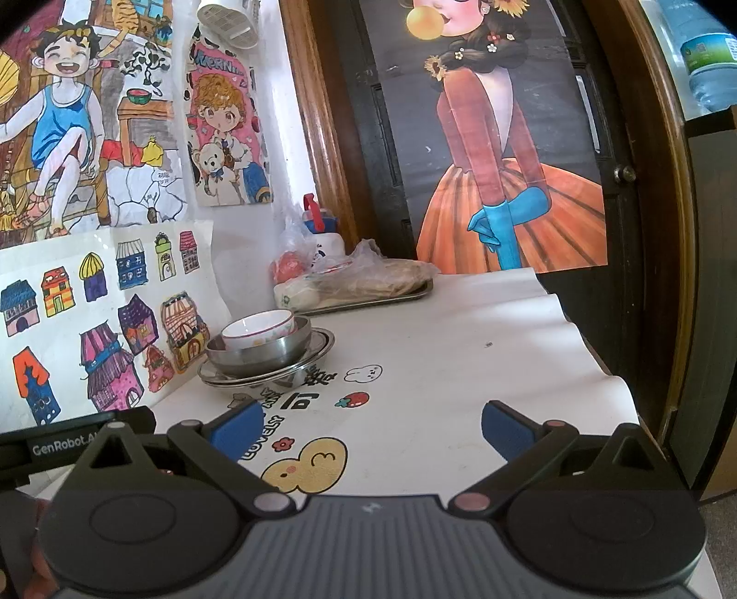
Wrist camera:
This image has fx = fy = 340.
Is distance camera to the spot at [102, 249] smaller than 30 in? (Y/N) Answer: Y
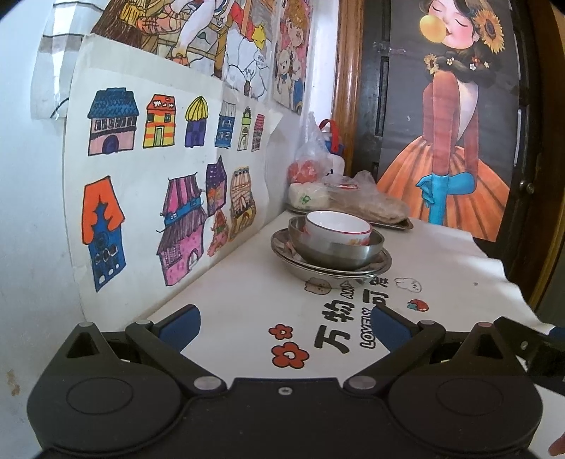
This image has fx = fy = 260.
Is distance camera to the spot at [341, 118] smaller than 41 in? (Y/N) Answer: Y
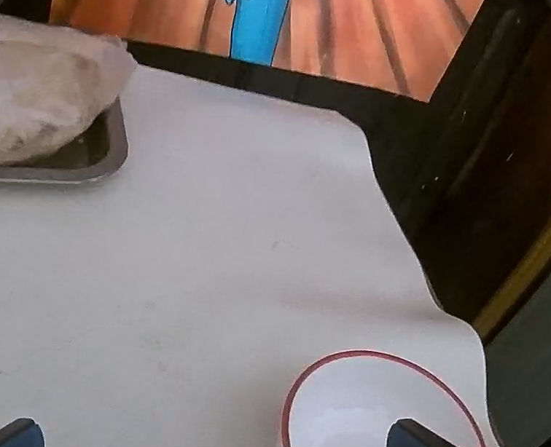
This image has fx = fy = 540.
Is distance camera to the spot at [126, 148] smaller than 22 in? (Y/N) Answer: Y
